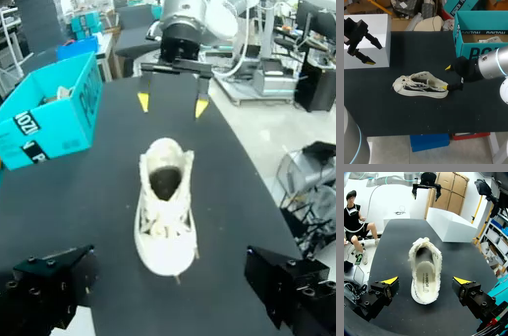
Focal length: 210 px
How far is the teal shoebox @ (51, 113) from where the picture was taken?
Answer: 41.1 cm.
what depth is the spot at (290, 132) at
Answer: 162.3 cm.
Depth-wise, the spot at (292, 30) or the shoe @ (167, 205): which comes first?
Answer: The shoe @ (167, 205).
Which of the spot at (125, 60) or the spot at (254, 268) is the shorter distance from the camera?
Answer: The spot at (254, 268).
Taking 50 cm as the threshold, is the spot at (170, 42) beyond it from the camera?
Answer: No.
Please estimate how far the teal shoebox @ (51, 113) lies from the shoe @ (167, 205).
Answer: 34.2 cm.
Find the distance between the spot at (165, 328) and the camera.
Answer: 24.2 cm.
Next, the distance between the spot at (292, 30) and the spot at (165, 328).
Answer: 269.8 cm.
